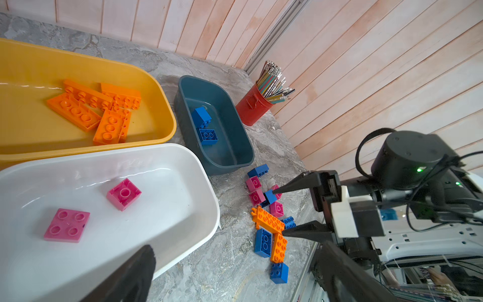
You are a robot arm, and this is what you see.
How far does the white container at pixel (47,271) sit to either side of the jaws?
[1] right 213 millimeters
[2] left 213 millimeters
=> [2]
Camera frame question: should the TCP go up or down to point at the white container?
[1] down
[2] up
=> [1]
Is the target, the yellow tub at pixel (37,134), left or right of where the fingers are?
[1] left
[2] right
=> [1]
Which side of the fingers is the blue brick at pixel (264,236) on, and how far over?
[1] left 69 millimeters
[2] right 69 millimeters
=> [2]
How much does the wrist need to advance for the fingertips to be even with the white container?
[1] 37 millimeters
[2] 57 millimeters
=> [2]
How far to go forward till I'm level with the blue brick at pixel (264,236)?
[1] 134 millimeters
[2] 517 millimeters
[3] 210 millimeters
[4] 329 millimeters
=> [3]
